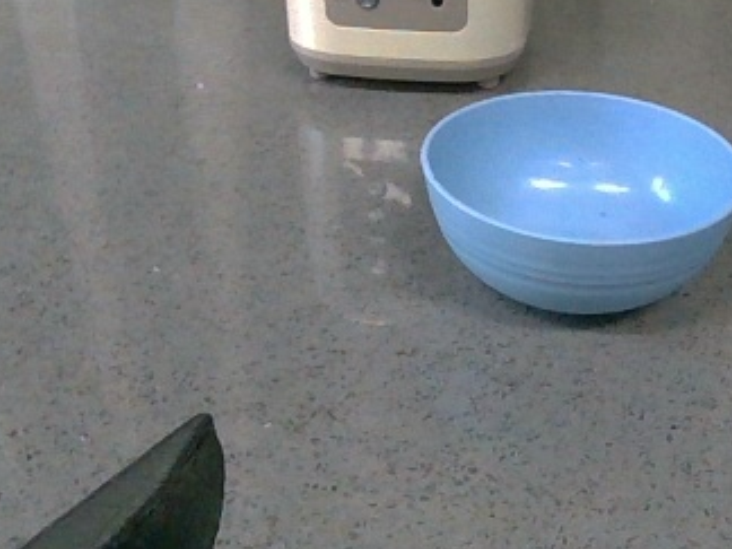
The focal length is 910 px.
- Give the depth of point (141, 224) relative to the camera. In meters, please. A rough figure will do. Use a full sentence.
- The z-distance from the camera to point (141, 224) is 0.45 meters.
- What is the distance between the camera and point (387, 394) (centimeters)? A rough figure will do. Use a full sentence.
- In camera coordinates, point (387, 394) has a depth of 33 centimeters.
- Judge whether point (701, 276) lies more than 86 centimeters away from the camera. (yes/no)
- No
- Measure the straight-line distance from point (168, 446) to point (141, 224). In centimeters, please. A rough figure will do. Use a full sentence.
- Taking depth into account, point (168, 446) and point (141, 224) are 36 centimeters apart.
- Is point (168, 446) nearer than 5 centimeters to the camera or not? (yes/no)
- No
